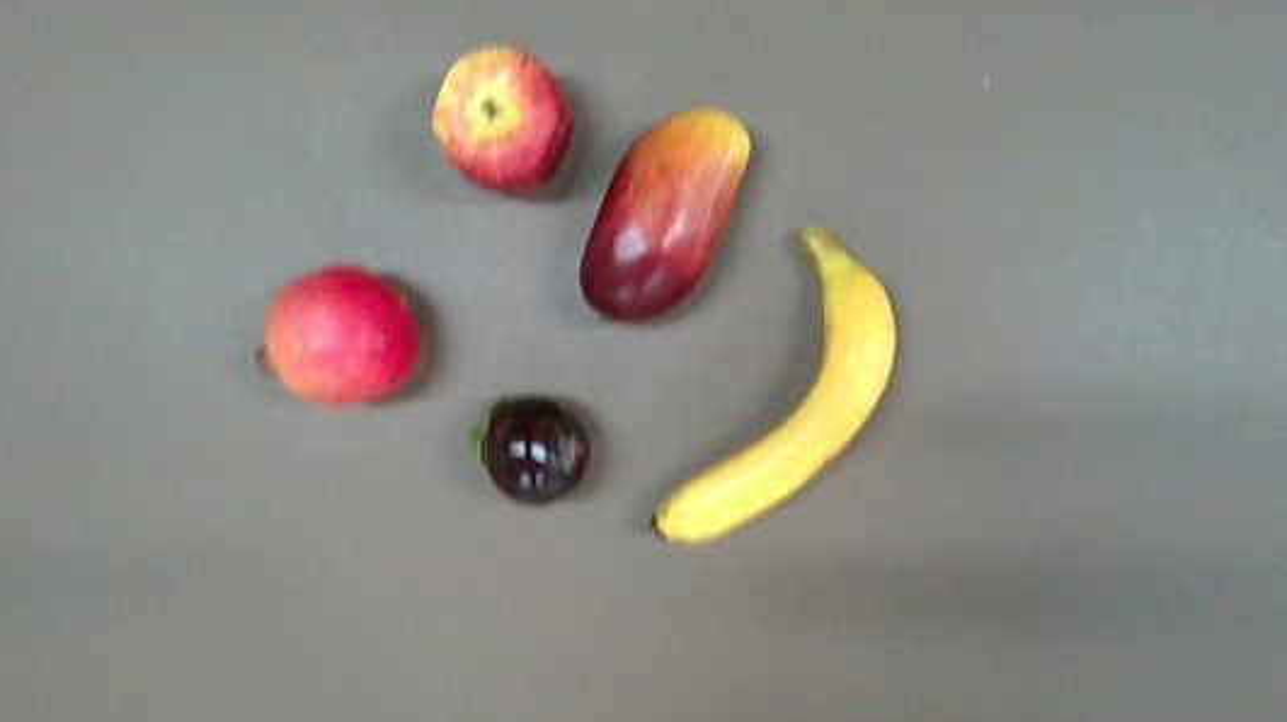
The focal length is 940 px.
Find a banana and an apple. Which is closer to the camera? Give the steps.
Banana: pixel (762, 473), depth ~ 51.3 cm
Apple: pixel (502, 117), depth ~ 46.4 cm
Depths: 46.4 < 51.3
Answer: apple
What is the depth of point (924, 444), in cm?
54.4
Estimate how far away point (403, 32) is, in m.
0.521
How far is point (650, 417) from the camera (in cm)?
54.9
